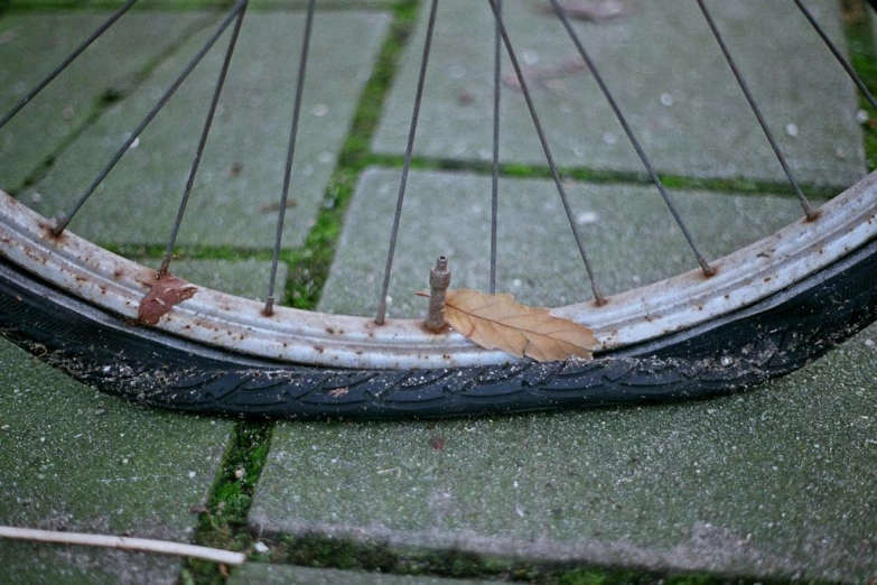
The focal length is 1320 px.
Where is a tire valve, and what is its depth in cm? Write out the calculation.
Position in the image: (438, 294)
Edge pixels: (434, 332), (441, 256)
Apparent size = sqrt((441 - 434)**2 + (332 - 256)**2) = 76 px
Real size ~ 3.5 cm
Depth = focal length * real size / apparent size = 1320 * 3.5 / 76 = 60.8 cm
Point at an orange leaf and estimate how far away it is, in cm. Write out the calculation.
Position in the image: (515, 326)
Edge pixels: (445, 306), (593, 349)
Apparent size = sqrt((593 - 445)**2 + (349 - 306)**2) = 154 px
Real size ~ 7.2 cm
Depth = focal length * real size / apparent size = 1320 * 7.2 / 154 = 61.7 cm
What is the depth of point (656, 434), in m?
0.610
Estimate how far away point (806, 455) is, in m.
0.597
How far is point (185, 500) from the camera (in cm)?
58.5
